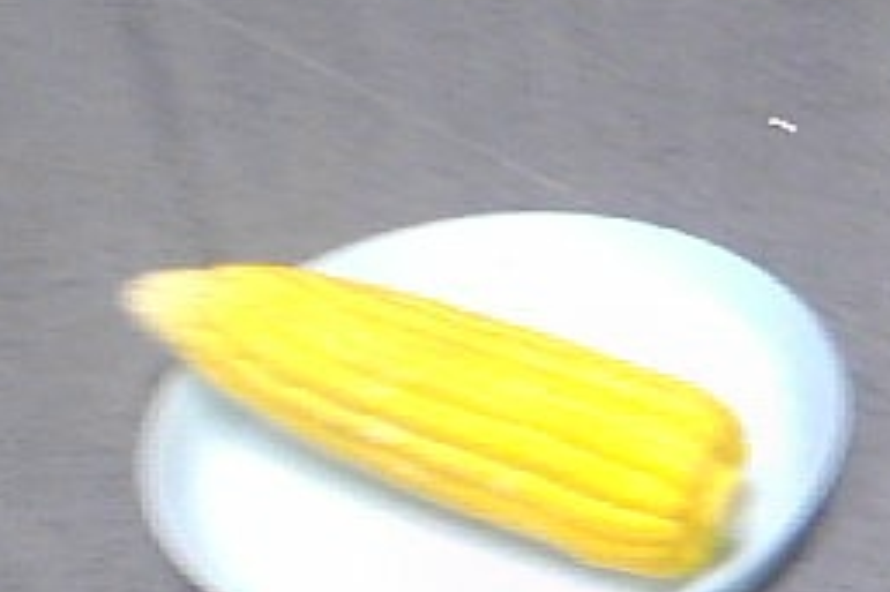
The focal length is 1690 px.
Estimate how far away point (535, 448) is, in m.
0.399
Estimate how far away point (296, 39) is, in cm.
66.8
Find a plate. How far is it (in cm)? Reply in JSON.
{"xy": [375, 583], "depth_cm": 42.3}
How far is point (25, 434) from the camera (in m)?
0.491
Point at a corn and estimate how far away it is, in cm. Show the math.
Pixel: (597, 455)
Endpoints: (400, 486), (460, 312)
Size in the image = sqrt((460 - 400)^2 + (486 - 312)^2) = 184 px
Physical size: about 4.6 cm
Depth = focal length * physical size / size in the image = 1690 * 4.6 / 184 = 42.2 cm
